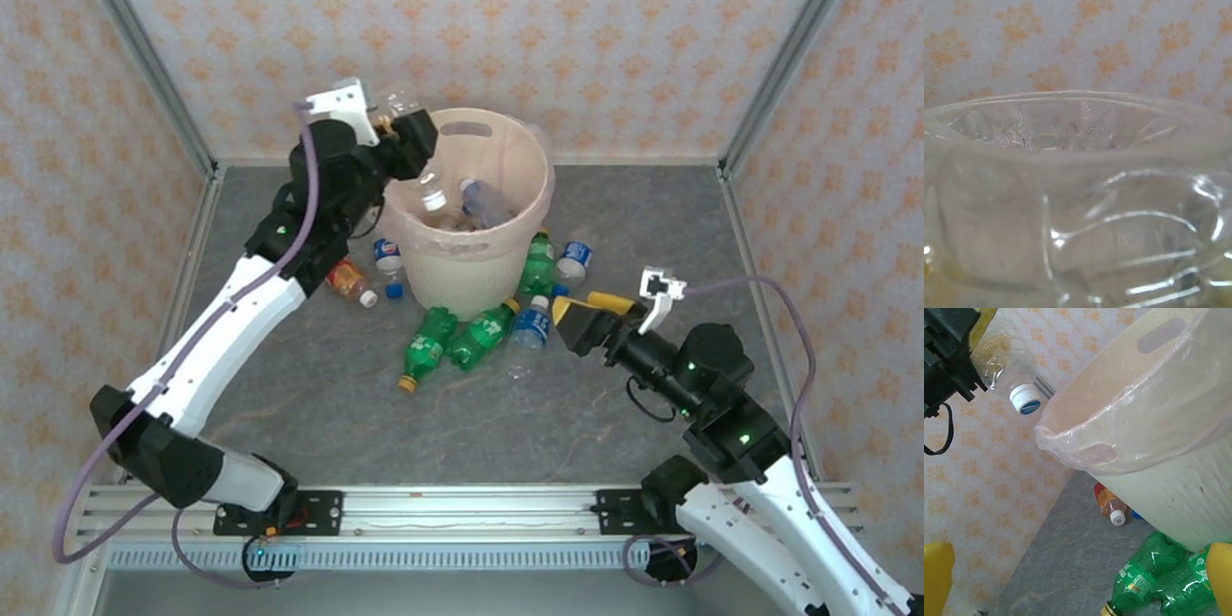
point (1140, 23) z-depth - 50cm
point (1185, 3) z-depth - 50cm
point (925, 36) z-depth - 42cm
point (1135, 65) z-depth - 55cm
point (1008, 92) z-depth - 51cm
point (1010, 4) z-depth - 43cm
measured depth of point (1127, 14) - 48cm
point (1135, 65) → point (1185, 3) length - 11cm
